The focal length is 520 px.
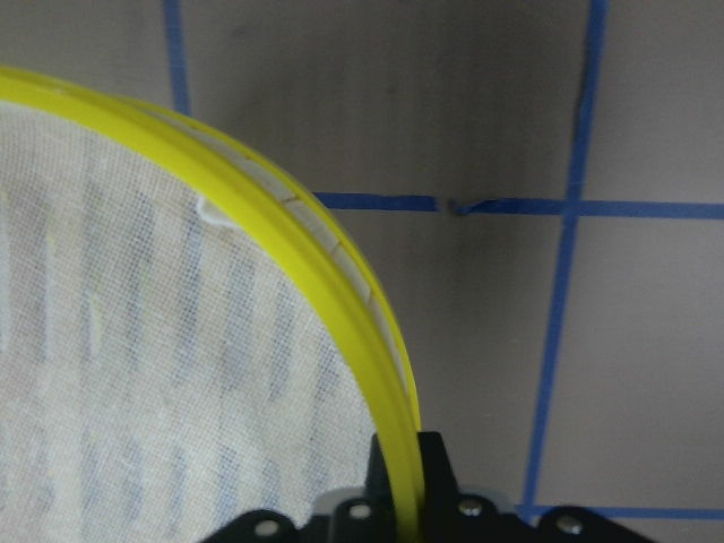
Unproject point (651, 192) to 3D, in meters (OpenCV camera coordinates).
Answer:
(0.174, -0.046, 0.322)

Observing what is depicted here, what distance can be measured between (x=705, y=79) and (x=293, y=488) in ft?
1.032

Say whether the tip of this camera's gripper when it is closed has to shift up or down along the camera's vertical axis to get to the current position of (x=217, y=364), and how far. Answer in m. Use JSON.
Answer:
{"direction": "up", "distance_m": 0.034}

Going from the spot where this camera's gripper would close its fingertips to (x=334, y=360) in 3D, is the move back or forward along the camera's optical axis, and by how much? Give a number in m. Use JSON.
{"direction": "back", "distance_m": 0.025}

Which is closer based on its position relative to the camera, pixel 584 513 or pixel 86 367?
pixel 584 513

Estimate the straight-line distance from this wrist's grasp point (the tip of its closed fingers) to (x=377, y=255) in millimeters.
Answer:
192

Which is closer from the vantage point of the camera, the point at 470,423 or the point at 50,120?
the point at 50,120

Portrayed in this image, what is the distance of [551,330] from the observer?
1.161 ft

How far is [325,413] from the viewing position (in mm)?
141

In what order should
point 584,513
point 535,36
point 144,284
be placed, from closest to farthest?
point 584,513
point 144,284
point 535,36

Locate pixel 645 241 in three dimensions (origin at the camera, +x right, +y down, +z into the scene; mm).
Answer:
(176, -17, 332)

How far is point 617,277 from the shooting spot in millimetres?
341

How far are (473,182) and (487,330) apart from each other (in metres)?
0.102

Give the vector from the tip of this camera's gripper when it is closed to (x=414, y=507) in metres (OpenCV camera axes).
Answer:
(0.000, -0.004, -0.038)

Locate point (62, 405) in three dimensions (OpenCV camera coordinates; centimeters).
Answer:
(-8.6, 3.9, 14.6)

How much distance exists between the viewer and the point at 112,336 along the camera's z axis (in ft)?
0.457

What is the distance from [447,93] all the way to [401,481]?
9.64 inches

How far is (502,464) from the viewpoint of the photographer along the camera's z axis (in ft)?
1.280

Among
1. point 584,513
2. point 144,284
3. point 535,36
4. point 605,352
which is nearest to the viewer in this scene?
point 584,513

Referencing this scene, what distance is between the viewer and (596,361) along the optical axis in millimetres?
361

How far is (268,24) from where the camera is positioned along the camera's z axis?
29.6cm

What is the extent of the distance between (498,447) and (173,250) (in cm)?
32.3

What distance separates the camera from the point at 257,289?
0.436 feet

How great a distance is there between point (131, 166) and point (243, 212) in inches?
1.43

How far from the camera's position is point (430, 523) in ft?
0.369

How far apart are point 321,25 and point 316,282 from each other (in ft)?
0.769
